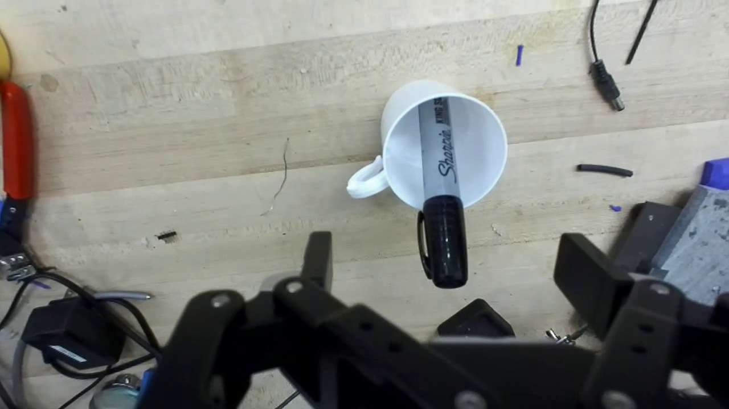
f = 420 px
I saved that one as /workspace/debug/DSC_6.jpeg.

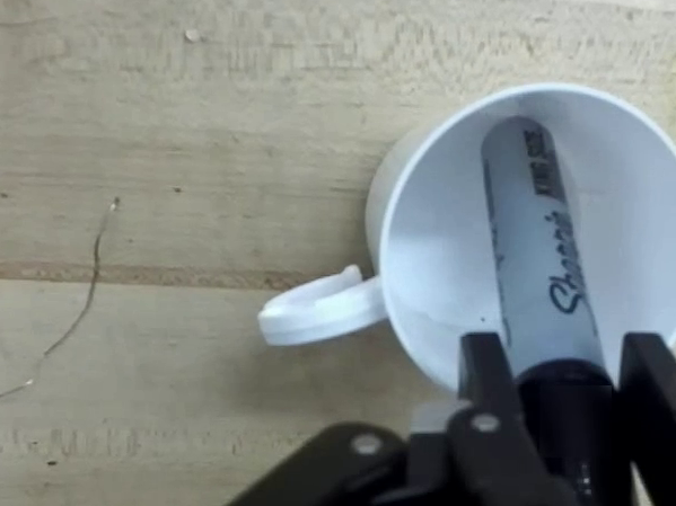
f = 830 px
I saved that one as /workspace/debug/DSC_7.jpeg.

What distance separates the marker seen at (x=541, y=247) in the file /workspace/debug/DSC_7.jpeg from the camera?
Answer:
19.0 cm.
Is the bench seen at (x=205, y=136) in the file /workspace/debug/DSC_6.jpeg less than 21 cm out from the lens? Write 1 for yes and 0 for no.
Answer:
0
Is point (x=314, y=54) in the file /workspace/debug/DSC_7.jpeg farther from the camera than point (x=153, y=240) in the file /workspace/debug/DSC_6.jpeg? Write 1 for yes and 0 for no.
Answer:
0
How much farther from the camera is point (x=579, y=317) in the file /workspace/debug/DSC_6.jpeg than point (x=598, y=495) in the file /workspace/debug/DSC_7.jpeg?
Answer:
26.5 cm.
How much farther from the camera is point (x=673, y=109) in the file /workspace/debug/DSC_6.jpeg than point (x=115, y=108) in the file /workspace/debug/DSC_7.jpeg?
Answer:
7.4 cm.
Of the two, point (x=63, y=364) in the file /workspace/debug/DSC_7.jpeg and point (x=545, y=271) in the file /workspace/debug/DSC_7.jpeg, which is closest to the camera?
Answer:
Point (x=545, y=271) in the file /workspace/debug/DSC_7.jpeg.
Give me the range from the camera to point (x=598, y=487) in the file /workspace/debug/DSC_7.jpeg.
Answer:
14.5 cm.
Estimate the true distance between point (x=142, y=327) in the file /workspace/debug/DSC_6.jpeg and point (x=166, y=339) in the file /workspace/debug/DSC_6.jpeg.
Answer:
2.5 cm.
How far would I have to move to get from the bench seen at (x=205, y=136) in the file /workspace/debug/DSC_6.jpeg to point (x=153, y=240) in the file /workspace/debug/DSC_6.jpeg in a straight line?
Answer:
10.7 cm.
